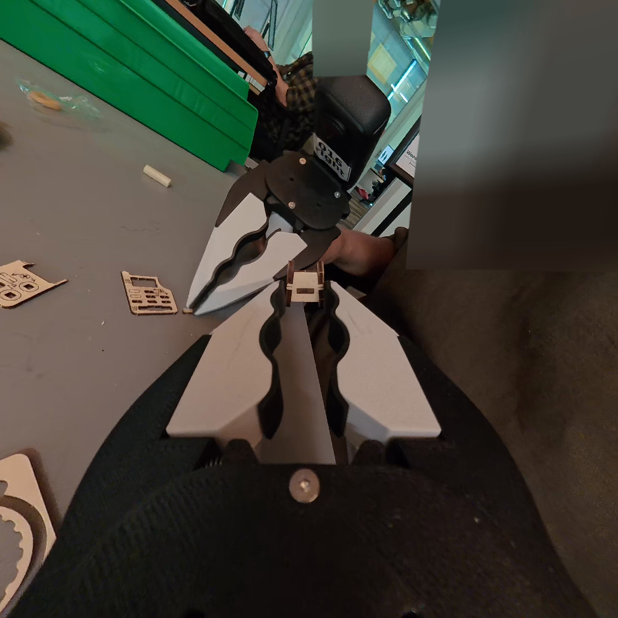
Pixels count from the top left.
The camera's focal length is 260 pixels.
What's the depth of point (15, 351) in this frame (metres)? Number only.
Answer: 0.121
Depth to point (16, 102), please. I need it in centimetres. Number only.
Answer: 22.5
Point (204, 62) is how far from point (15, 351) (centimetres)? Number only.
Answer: 55.3
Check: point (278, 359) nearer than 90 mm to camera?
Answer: No.
